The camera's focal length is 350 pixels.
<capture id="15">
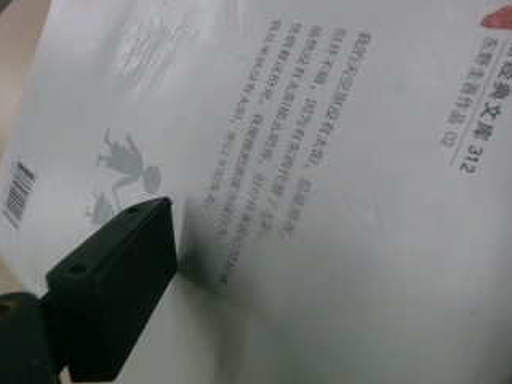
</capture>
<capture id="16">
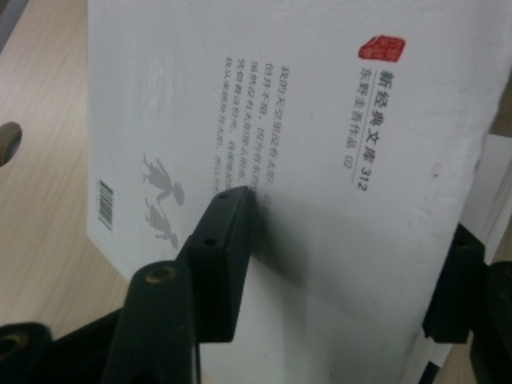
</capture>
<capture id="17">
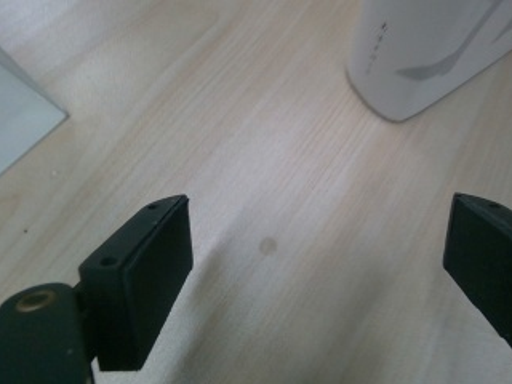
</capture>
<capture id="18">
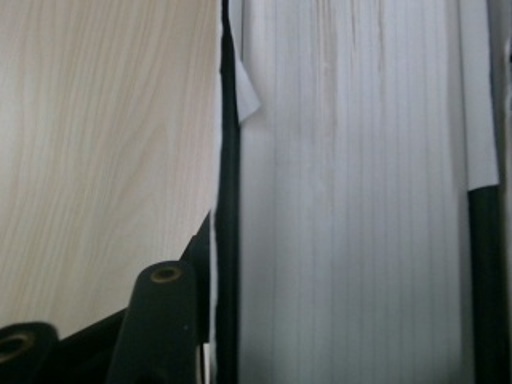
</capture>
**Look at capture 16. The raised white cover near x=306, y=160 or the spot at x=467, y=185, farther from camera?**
That's the raised white cover near x=306, y=160.

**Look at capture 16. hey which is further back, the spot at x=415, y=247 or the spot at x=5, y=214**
the spot at x=5, y=214

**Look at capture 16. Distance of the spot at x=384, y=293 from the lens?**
Around 75 mm.

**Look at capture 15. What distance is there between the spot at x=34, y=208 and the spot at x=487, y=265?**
About 180 mm.

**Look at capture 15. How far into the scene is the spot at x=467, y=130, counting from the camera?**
About 64 mm from the camera.

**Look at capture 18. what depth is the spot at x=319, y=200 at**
70 mm, roughly.

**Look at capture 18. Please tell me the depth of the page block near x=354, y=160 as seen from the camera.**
I'd estimate 69 mm.

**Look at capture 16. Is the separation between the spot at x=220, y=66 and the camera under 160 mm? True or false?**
true

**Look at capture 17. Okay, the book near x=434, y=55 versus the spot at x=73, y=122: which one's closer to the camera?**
The nearer one is the book near x=434, y=55.

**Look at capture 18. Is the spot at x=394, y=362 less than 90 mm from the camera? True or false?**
true

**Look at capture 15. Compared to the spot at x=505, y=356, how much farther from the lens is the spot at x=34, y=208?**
Looks like 110 mm.

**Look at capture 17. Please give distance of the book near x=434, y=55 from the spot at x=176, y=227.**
My estimate is 97 mm.

